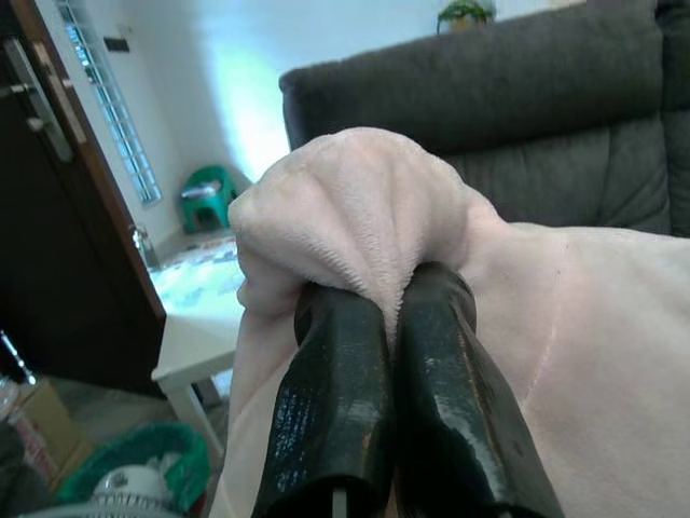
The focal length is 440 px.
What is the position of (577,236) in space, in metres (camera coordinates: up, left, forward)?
(0.005, -0.065, 0.124)

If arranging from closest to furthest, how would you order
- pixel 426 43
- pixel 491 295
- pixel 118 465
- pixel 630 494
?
1. pixel 630 494
2. pixel 491 295
3. pixel 426 43
4. pixel 118 465

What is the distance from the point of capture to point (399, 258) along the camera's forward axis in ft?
0.266

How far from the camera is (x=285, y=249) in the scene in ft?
0.284

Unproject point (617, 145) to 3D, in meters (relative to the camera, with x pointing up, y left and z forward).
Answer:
(0.202, -0.497, 0.799)

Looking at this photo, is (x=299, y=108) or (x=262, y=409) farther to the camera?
(x=299, y=108)

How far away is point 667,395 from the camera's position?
3.61 inches

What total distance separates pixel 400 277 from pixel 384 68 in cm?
79.3

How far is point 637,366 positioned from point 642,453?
0.061ft

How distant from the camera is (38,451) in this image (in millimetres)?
898

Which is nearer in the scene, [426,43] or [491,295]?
[491,295]

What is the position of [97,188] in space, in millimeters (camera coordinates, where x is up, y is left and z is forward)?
(172, 650, 1125)

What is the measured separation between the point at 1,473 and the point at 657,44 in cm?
124.2

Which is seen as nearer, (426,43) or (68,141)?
(426,43)

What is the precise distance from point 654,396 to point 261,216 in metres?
0.092

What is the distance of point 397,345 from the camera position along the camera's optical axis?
0.072 meters

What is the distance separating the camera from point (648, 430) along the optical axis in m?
0.089

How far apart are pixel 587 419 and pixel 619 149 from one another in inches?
34.12

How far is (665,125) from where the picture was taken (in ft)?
2.633

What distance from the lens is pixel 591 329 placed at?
0.104 meters

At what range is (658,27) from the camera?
772 millimetres

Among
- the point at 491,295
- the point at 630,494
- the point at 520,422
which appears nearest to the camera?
the point at 520,422
